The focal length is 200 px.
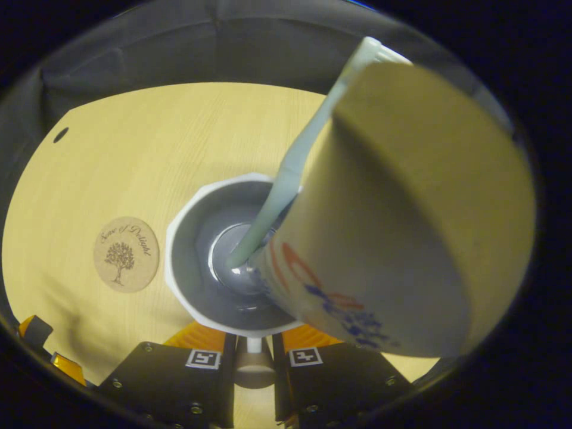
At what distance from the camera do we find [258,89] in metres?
0.28

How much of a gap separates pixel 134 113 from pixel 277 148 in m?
0.28

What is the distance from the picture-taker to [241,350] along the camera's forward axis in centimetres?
6.6

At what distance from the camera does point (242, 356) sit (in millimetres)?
61

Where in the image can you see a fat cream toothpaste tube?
[394, 226]

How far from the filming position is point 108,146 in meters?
0.18

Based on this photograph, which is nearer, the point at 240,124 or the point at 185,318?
the point at 185,318

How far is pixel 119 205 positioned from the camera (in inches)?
6.47

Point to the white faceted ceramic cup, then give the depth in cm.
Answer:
(219, 262), 12.6 cm

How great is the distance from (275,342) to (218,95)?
37.3cm

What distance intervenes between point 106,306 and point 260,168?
0.27m

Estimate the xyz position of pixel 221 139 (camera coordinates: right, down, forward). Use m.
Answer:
(-0.080, -0.113, 0.221)

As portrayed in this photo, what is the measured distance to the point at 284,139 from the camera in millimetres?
239

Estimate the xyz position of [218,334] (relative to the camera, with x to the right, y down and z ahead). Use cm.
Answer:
(-3.0, 6.8, 7.3)

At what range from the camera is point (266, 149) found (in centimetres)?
22.7

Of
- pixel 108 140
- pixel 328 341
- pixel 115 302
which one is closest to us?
pixel 328 341

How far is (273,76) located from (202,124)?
8.74 inches

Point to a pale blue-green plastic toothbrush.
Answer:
(287, 173)

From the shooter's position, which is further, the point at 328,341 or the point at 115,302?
the point at 115,302

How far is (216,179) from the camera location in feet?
0.66
